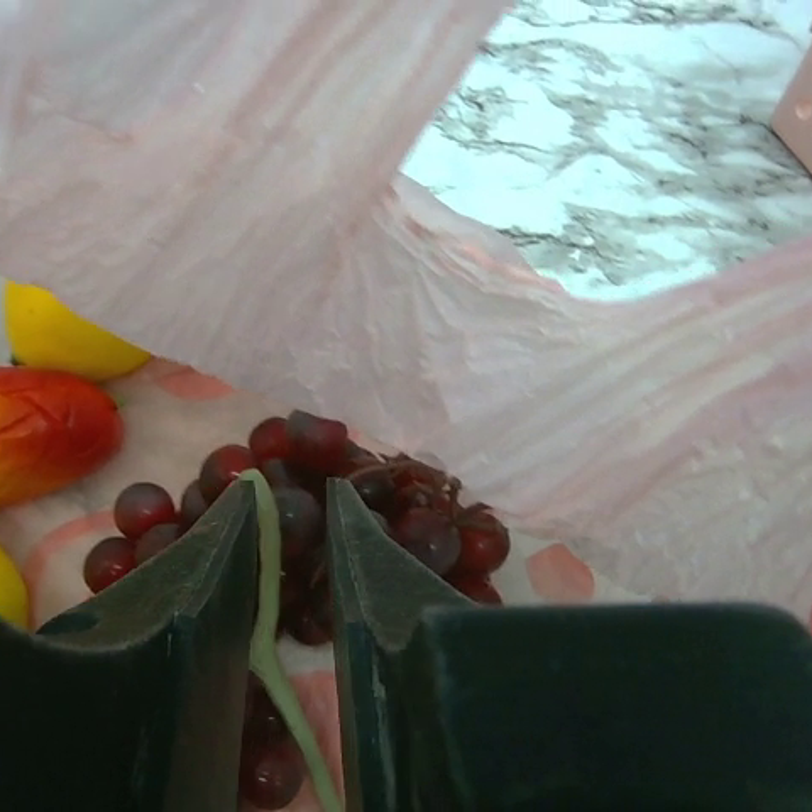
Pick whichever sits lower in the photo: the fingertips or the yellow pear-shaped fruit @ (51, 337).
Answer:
the fingertips
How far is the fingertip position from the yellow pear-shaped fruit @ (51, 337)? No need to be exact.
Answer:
approximately 158 mm
